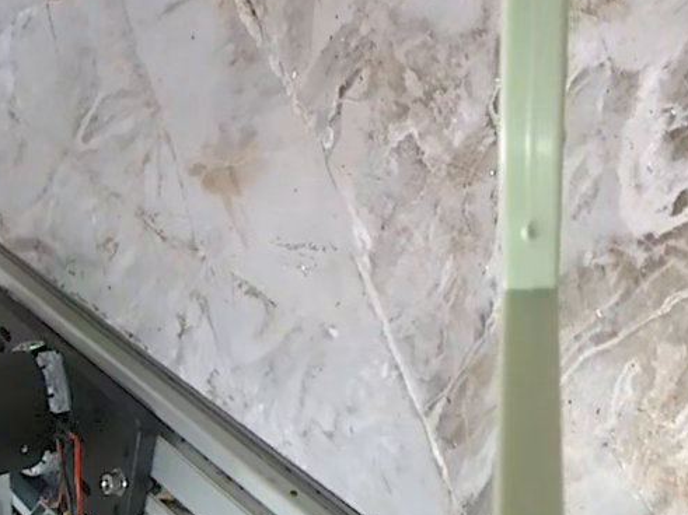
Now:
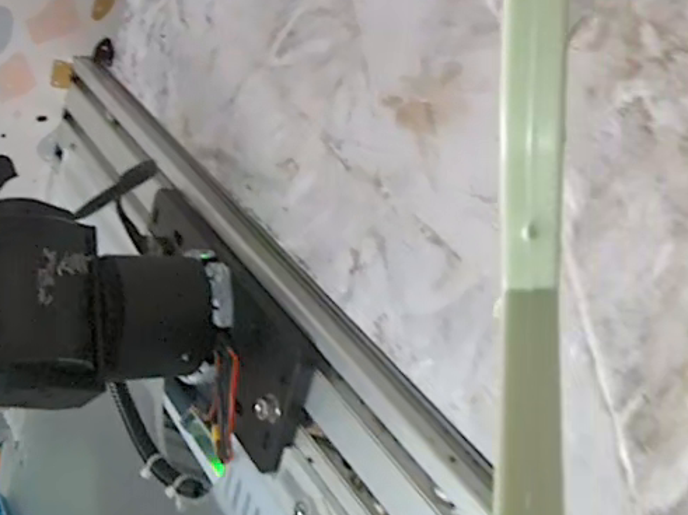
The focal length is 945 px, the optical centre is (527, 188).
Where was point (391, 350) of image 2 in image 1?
[225, 403]
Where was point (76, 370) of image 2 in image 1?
out of view
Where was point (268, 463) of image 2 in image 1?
out of view
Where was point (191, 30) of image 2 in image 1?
out of view
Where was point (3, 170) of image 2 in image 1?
out of view
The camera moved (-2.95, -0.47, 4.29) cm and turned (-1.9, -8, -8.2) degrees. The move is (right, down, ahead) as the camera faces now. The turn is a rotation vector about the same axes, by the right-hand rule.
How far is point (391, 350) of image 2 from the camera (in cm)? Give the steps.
Same point in image 1: (225, 403)
Lens distortion: small, but non-square pixels can throw off triangulation
Depth: about 42.6 cm
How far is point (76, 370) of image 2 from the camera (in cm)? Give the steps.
Same point in image 1: out of view, so can't triangulate
Depth: about 45.1 cm
